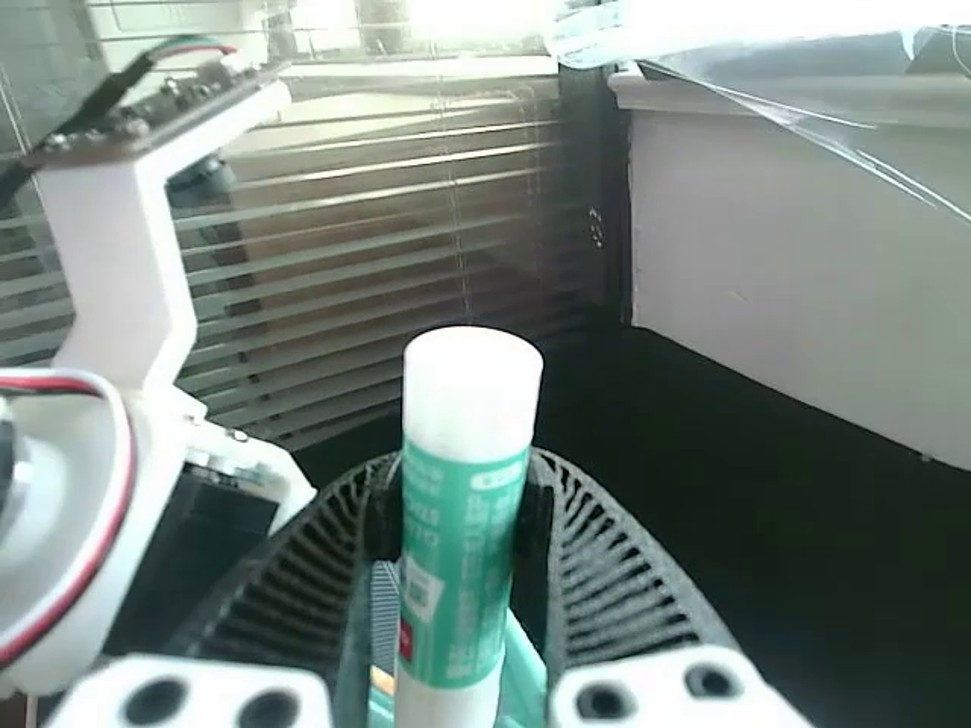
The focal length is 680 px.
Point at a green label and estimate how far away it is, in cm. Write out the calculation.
Pixel: (460, 504)
Endpoints: (401, 563), (510, 570)
Apparent size = sqrt((510 - 401)**2 + (570 - 563)**2) = 109 px
Real size ~ 2.0 cm
Depth = focal length * real size / apparent size = 680 * 2.0 / 109 = 12.5 cm
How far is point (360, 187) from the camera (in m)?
0.661
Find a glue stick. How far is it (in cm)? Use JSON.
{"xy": [471, 378], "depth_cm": 10.8}
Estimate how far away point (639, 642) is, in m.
0.087
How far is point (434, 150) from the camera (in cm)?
68.6
